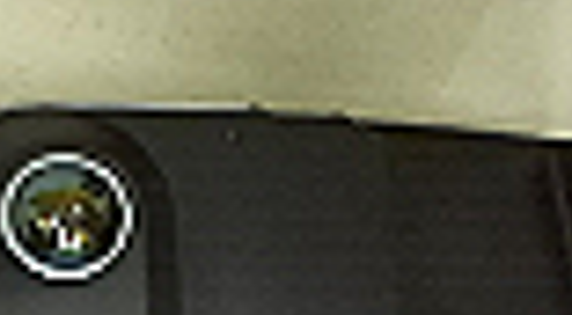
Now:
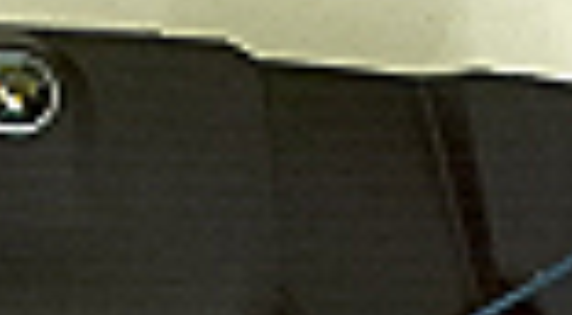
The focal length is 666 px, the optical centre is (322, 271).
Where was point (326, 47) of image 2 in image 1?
[393, 61]
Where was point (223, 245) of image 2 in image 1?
out of view
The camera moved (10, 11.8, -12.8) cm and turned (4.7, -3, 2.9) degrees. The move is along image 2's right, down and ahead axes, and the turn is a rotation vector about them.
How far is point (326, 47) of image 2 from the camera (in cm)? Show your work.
Match in image 1: (393, 61)
Lens distortion: small
With the camera's turn undone = (393, 61) rotated by (-4.7, 3, -2.9) degrees = (417, 114)
Shift in x = 417 − 326 = 91 px
Pixels from centre = 417 − 322 = 95 px
Depth = (focal length × move right − pixels from centre × move ahead) ÷ shift = (666 × 10 − 95 × (-12.8)) ÷ 91 = (6660 − (-1216)) ÷ 91 = 7876 ÷ 91 = 86.5 cm
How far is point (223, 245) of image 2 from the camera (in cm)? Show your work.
Match in image 1: out of view, so can't triangulate
Depth ≈ 45.9 cm
